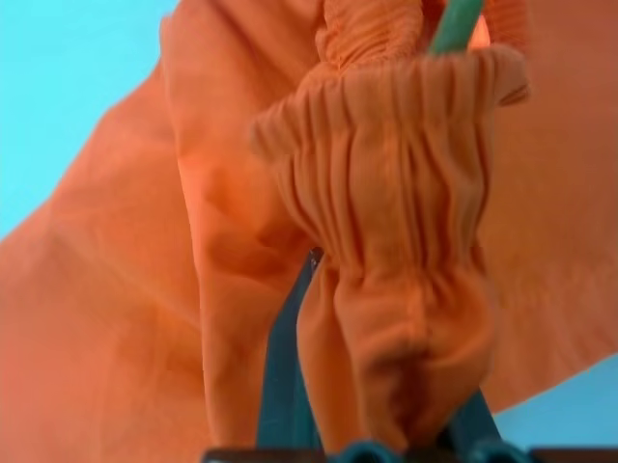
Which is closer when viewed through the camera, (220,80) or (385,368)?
(385,368)

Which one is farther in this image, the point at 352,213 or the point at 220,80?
the point at 220,80

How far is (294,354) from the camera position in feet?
0.228

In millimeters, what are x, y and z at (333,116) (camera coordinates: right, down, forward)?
(4, -19, 63)

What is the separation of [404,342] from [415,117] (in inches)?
1.49

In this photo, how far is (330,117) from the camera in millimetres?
63

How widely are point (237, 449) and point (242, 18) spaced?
10.8 centimetres

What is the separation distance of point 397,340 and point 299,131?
39 mm

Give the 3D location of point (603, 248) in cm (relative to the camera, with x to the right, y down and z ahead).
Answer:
(10.3, 0.6, 13.1)

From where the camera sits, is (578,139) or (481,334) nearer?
(481,334)

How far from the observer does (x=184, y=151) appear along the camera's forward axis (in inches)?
4.12

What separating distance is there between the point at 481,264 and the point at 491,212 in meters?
0.067

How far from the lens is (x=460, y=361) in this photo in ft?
0.216

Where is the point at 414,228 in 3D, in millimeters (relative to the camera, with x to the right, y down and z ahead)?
(18, -1, 64)

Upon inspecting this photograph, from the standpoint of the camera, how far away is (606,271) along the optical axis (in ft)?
0.423

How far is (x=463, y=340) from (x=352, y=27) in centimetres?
6.7

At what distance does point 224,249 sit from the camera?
3.66 inches

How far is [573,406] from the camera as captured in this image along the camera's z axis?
0.125m

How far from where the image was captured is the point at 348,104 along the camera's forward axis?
0.062 m

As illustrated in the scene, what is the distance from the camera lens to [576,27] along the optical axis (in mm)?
137
